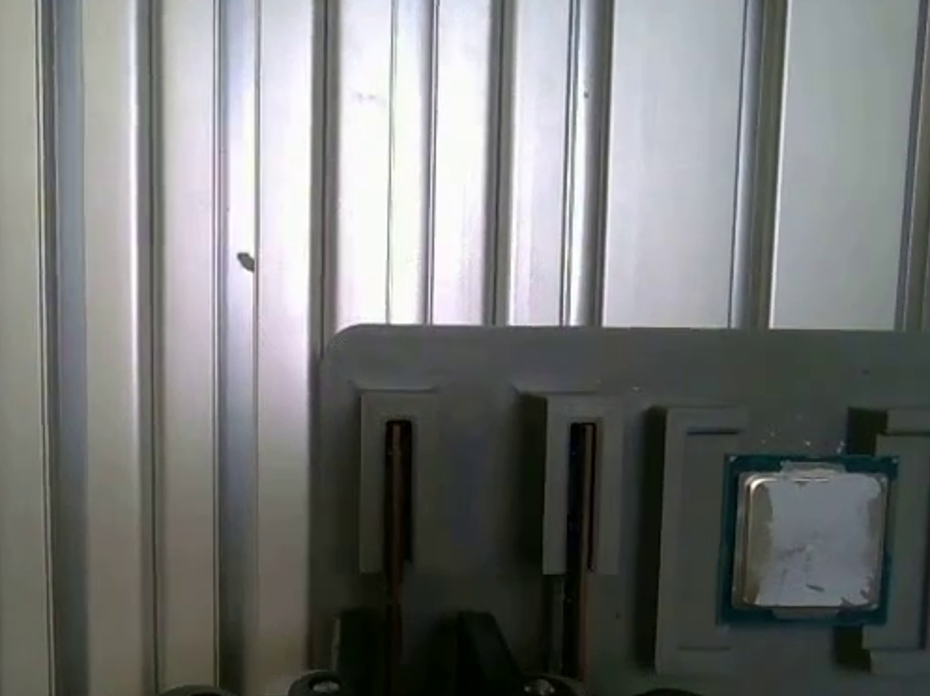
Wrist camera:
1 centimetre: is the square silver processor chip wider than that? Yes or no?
Yes.
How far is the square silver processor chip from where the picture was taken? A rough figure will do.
16 centimetres.
